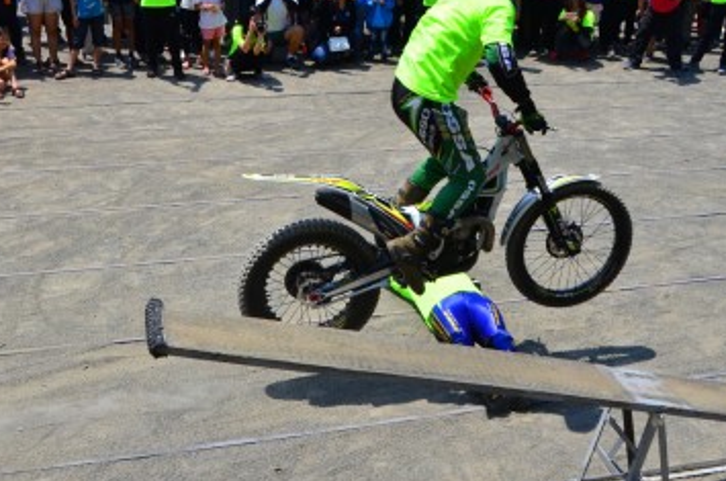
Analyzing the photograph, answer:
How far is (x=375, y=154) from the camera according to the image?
32.1ft

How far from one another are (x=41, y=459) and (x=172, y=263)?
95.2 inches

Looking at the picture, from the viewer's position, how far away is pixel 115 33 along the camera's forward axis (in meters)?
13.1

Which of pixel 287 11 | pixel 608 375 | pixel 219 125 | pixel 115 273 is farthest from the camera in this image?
pixel 287 11

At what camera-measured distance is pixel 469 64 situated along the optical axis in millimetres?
5801

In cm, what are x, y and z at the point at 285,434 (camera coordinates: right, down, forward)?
(-41, 103, 536)

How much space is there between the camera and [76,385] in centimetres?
579

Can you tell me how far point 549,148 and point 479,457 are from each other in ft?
17.8

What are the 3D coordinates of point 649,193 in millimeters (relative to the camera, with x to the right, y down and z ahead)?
(2608, -429, 9006)

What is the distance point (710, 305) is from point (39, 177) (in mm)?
5776

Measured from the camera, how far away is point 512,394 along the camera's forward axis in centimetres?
438

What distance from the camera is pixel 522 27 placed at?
14314 mm

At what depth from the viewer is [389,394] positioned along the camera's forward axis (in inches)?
231

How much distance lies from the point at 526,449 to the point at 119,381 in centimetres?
234

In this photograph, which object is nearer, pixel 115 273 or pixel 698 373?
pixel 698 373

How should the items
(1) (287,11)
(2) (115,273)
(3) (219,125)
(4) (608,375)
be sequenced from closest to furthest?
(4) (608,375) < (2) (115,273) < (3) (219,125) < (1) (287,11)

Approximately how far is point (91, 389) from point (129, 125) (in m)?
5.29

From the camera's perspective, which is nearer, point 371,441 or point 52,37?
point 371,441

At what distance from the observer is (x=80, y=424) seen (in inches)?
213

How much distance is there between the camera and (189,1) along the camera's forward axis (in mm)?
12653

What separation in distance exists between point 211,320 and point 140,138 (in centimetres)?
600

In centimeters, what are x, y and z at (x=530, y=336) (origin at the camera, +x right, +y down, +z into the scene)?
(108, 62, 643)
